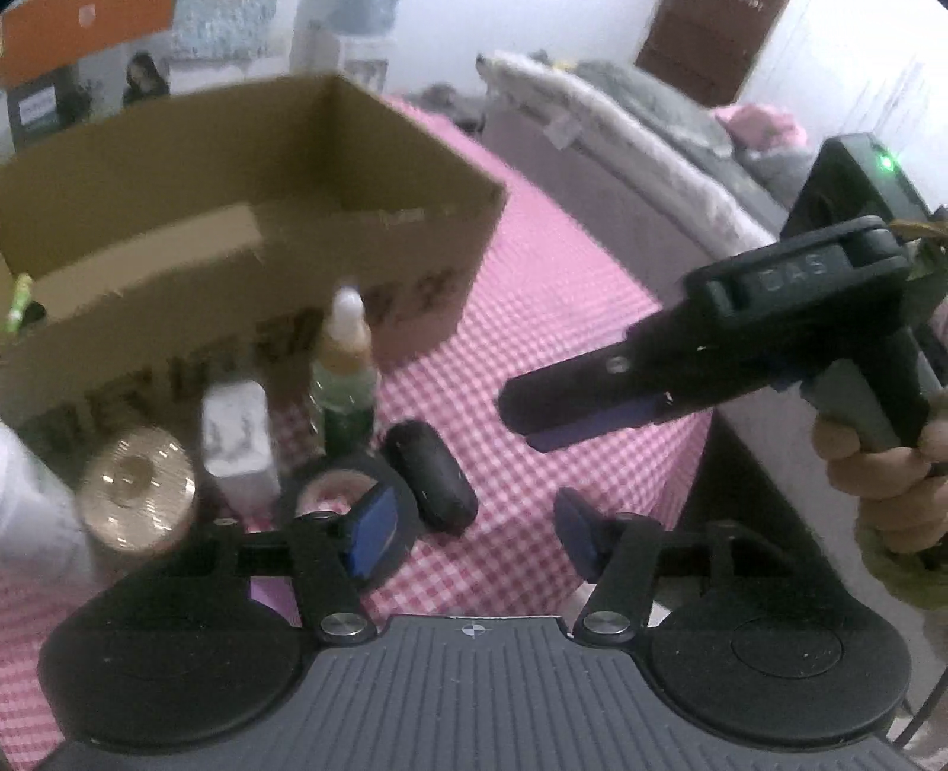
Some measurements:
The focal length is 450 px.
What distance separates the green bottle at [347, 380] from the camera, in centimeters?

16.9 centimeters

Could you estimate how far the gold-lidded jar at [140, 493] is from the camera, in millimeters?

134 millimeters

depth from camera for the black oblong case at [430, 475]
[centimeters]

16.2 centimeters

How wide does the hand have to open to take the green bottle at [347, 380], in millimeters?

28 millimeters

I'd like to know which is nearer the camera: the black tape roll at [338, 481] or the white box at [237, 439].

the white box

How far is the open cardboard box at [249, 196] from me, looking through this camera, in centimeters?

30.3 centimeters

